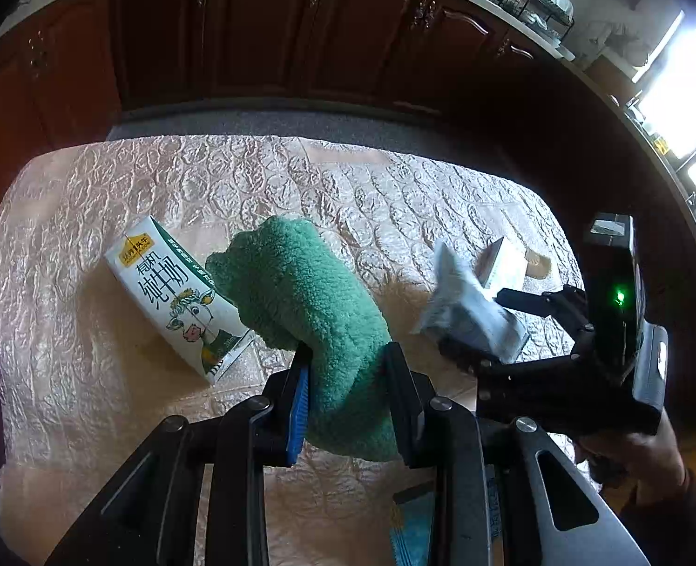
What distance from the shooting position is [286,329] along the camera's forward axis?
11.0 cm

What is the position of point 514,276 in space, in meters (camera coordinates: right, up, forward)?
(0.183, 0.008, 0.278)

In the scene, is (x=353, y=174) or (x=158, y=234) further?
(x=353, y=174)

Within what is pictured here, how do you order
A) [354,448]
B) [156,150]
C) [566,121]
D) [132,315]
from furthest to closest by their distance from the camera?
[566,121], [156,150], [132,315], [354,448]

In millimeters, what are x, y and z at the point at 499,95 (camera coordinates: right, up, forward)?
(805, 993, 1126)

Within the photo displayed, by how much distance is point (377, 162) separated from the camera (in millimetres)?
312

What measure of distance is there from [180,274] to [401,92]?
1.34 meters

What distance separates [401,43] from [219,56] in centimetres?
72.6

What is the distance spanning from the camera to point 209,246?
21.5 centimetres

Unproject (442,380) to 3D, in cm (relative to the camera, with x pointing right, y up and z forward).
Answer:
(7.9, -8.1, 22.0)

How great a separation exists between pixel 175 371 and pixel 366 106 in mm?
1358

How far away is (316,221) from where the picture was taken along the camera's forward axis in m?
0.25

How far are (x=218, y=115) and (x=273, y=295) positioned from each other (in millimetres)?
1249

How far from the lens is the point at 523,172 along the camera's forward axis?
4.335 feet

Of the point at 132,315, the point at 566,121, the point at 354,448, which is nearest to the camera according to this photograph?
the point at 354,448

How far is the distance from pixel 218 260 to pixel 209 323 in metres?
0.06

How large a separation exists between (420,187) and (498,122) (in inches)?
59.59

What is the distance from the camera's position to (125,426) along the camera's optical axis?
0.14 m

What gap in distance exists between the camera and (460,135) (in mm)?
1410

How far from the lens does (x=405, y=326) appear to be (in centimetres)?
23.4

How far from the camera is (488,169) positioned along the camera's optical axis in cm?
134.8

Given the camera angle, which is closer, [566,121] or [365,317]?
[365,317]

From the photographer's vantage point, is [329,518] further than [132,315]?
No
